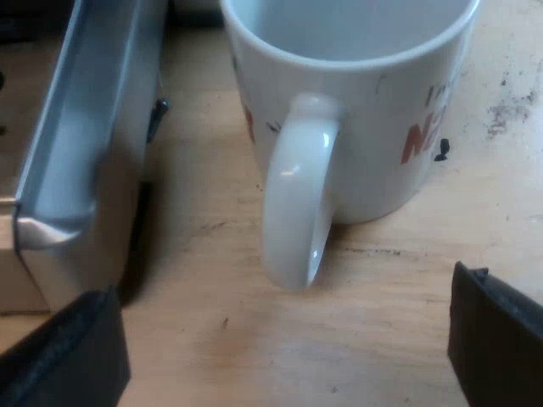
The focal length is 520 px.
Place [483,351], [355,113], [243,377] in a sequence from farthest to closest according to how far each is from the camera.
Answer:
[243,377], [355,113], [483,351]

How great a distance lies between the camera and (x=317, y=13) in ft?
0.695

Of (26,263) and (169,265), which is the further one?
(169,265)

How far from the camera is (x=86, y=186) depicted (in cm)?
18.1

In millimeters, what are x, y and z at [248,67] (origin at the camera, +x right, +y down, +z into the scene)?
(-10, -48, 170)

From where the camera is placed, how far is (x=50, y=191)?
7.01 inches

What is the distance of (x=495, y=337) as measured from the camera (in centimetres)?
9.4

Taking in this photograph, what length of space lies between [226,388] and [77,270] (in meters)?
0.072

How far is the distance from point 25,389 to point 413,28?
17.8 cm

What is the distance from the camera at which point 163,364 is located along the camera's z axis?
208mm

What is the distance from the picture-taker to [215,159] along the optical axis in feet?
0.836

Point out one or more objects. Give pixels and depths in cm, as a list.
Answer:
- mug (356, 110): 16.4 cm
- wooden tabletop (254, 338): 21.0 cm
- espresso machine (76, 161): 18.5 cm

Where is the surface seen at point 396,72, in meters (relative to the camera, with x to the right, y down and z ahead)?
(0.035, -0.041, 0.153)

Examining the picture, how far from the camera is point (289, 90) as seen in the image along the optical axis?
164 millimetres

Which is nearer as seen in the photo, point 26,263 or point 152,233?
point 26,263

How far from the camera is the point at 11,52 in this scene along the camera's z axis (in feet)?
0.726

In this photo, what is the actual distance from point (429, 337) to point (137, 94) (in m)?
0.154

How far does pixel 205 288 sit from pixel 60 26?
4.94 inches
